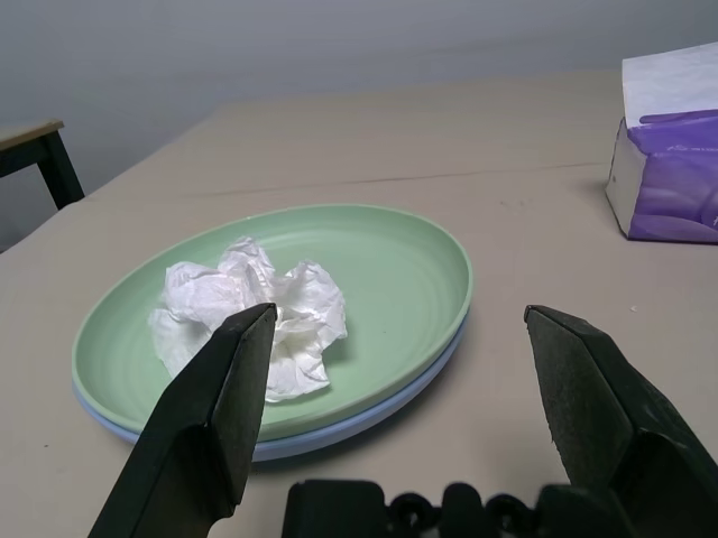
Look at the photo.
- What is the depth value of the spot at (42, 518)? Report lengths in centimeters.
- 15.4 centimetres
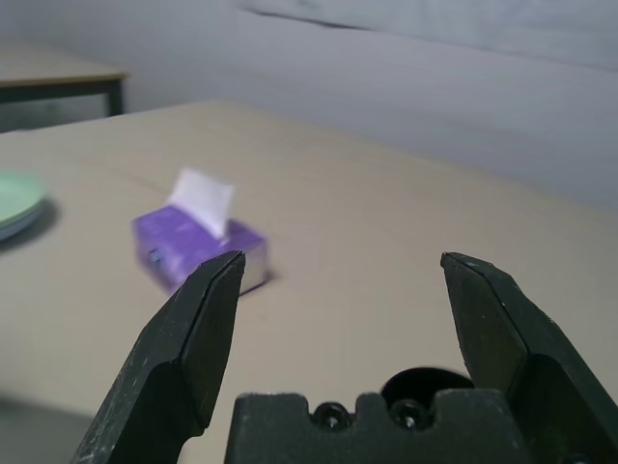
- What is the depth value of the spot at (580, 144)? Report lengths in centimeters.
- 111.4 centimetres
